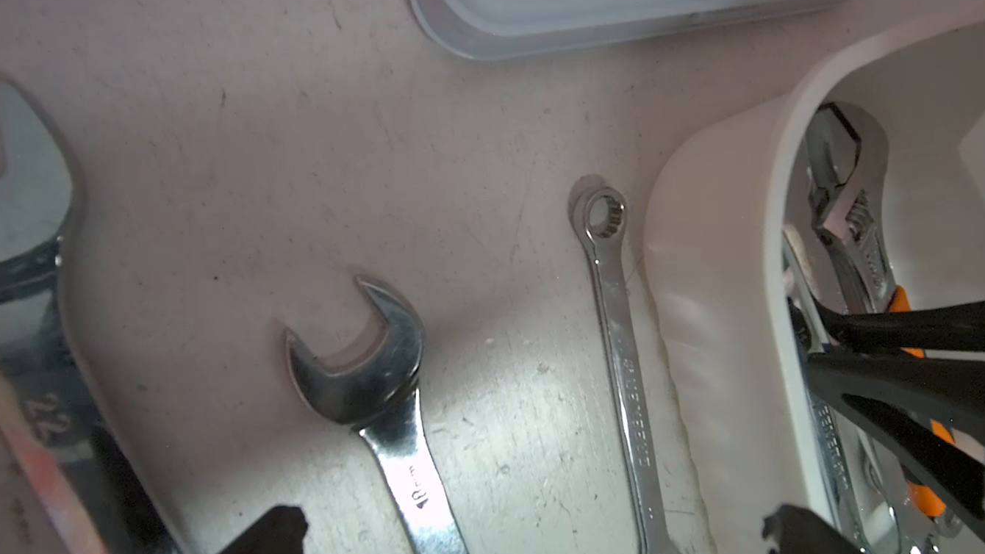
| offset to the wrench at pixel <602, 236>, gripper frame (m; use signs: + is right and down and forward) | 0.023, -0.019, 0.090 |
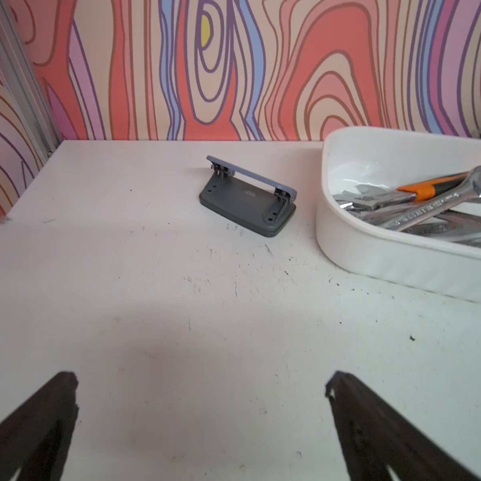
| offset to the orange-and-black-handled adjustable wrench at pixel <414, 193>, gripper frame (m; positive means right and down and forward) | 0.218, -0.001, 0.202 |
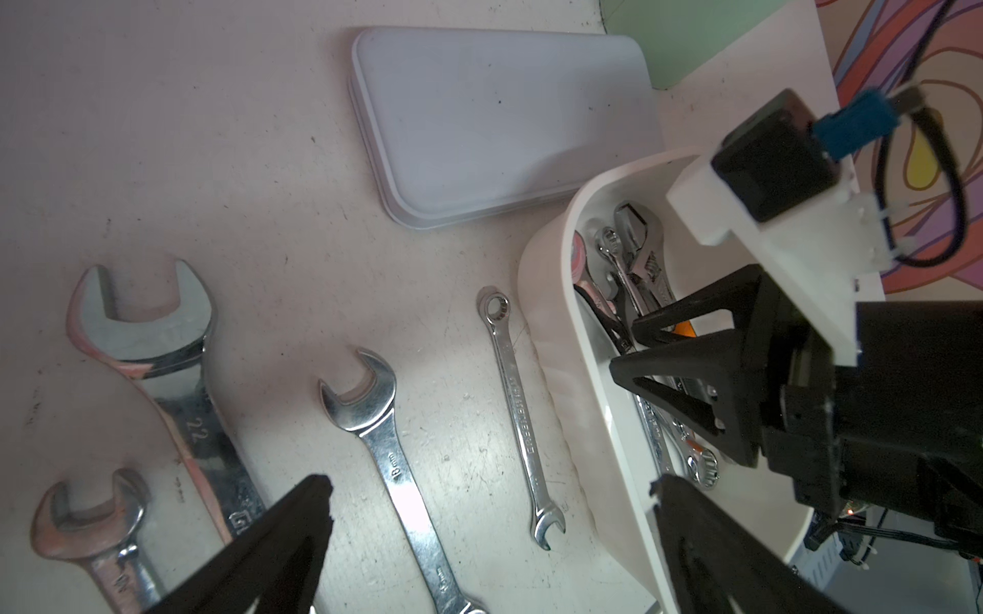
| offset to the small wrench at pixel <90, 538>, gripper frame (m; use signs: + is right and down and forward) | -0.151, 0.045, 0.015 |
